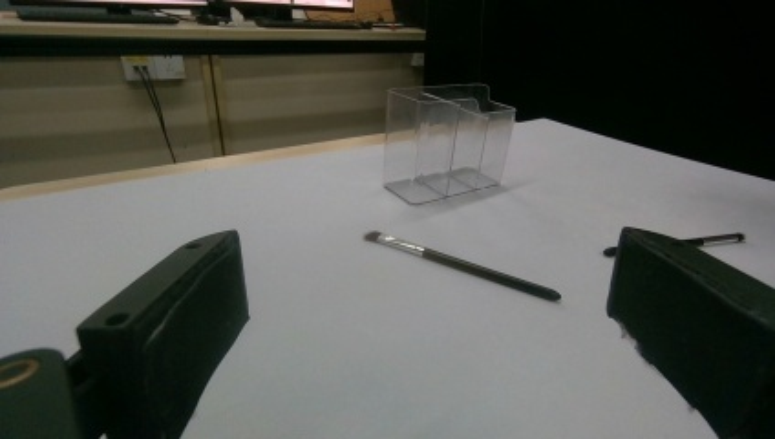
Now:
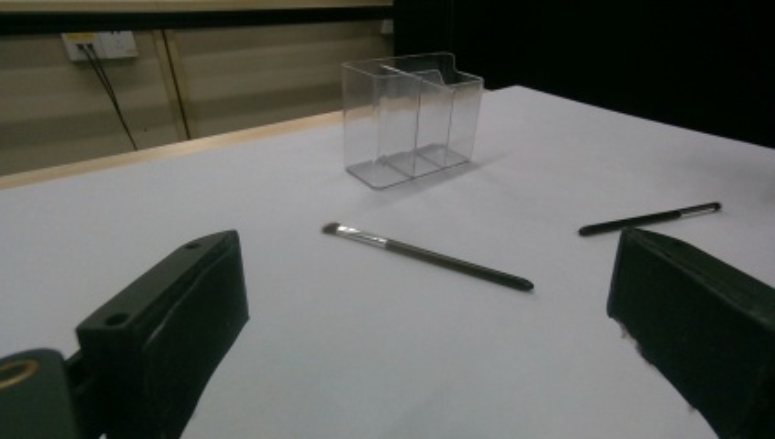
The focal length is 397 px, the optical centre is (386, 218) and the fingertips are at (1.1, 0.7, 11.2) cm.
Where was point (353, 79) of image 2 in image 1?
[397, 104]
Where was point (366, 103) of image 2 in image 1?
[408, 127]
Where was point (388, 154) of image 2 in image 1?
[425, 174]
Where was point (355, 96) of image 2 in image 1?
[398, 119]
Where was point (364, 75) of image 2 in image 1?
[409, 101]
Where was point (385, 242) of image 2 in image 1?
[423, 251]
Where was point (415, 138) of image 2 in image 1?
[451, 160]
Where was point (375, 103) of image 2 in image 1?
[416, 127]
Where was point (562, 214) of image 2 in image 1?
[587, 236]
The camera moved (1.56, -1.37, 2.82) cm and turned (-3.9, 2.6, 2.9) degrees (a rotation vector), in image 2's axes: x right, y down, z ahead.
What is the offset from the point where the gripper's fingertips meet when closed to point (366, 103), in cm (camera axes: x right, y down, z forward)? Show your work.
Match in image 1: (408, 127)
Lens distortion: small
Without the rotation = (408, 127) rotated by (3.9, -2.6, -2.9) degrees = (385, 98)
Shift in x = 385 - 366 = 19 px
Pixels from centre = 385 - 386 = -1 px
Depth = (focal length * move right - pixels from centre * move ahead) / shift = (397 * 1.56 - (-1) * 2.82) / 19 = (619.32 - (-2.82)) / 19 = 622.14 / 19 = 32.7 cm
Right of the camera = (x - centre x) * depth / focal length = (366 - 386) * 32.7 / 397 = -1.6 cm
Down from the camera = (y - centre y) * depth / focal length = (103 - 218) * 32.7 / 397 = -9.5 cm
From the fingertips = (right, down, depth) - fingertips = (-1.6, -9.5, 32.7) - (1.1, 0.7, 11.2) = (-2.7, -10.2, 21.5) cm
Between the fingers? no
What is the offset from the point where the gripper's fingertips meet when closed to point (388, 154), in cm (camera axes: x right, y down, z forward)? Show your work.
Match in image 1: (425, 174)
Lens distortion: small
Without the rotation = (425, 174) rotated by (3.9, -2.6, -2.9) degrees = (404, 145)
Shift in x = 404 - 388 = 16 px
Pixels from centre = 404 - 386 = 18 px
Depth = (focal length * move right - pixels from centre * move ahead) / shift = (397 * 1.56 - 18 * 2.82) / 16 = (619.32 - 50.76) / 16 = 568.56 / 16 = 35.5 cm
Right of the camera = (x - centre x) * depth / focal length = (388 - 386) * 35.5 / 397 = 0.2 cm
Down from the camera = (y - centre y) * depth / focal length = (154 - 218) * 35.5 / 397 = -5.7 cm
From the fingertips = (right, down, depth) - fingertips = (0.2, -5.7, 35.5) - (1.1, 0.7, 11.2) = (-0.9, -6.4, 24.3) cm
Between the fingers? no
